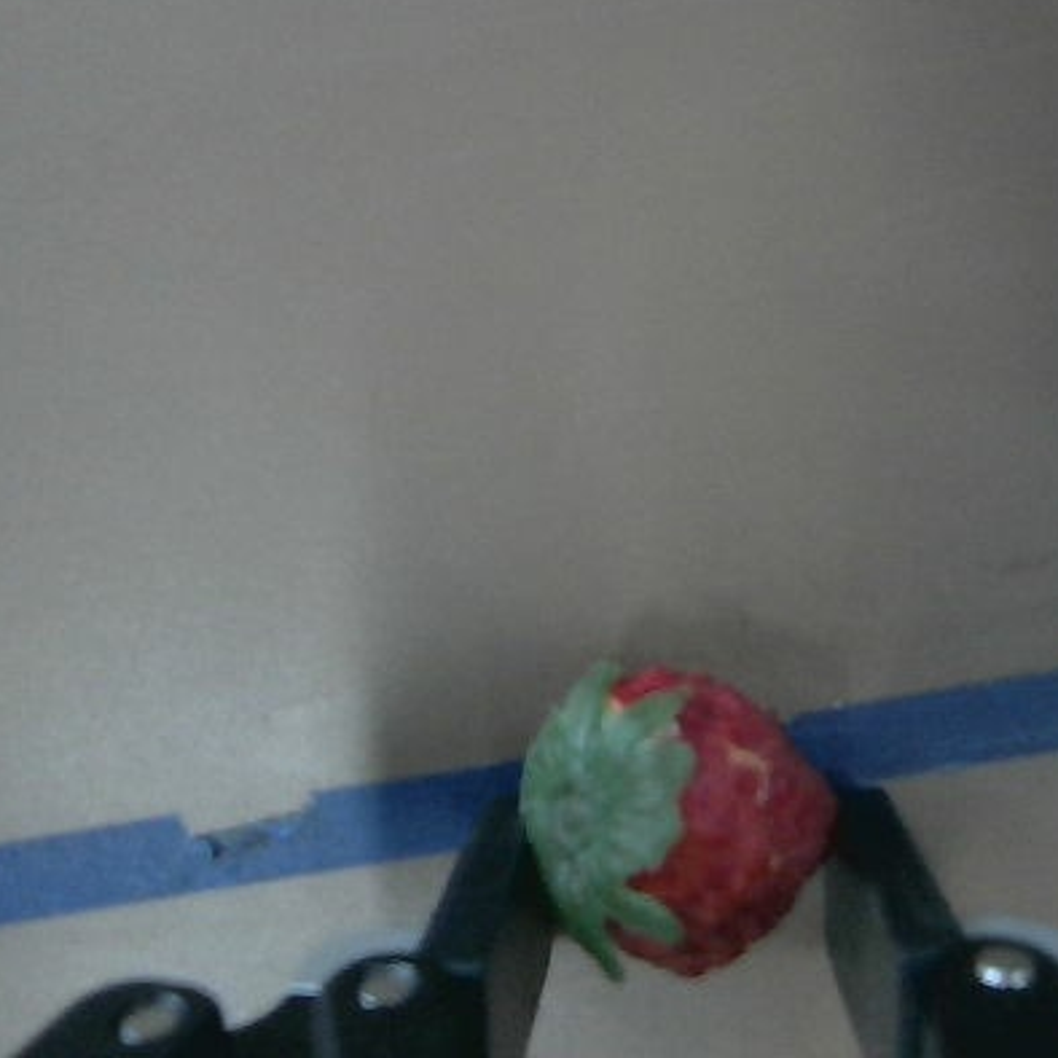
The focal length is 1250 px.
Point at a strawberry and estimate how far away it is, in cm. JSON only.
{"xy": [678, 817], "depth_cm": 12.8}
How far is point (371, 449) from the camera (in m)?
0.151
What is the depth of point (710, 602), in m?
0.152
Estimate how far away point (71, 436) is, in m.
0.151
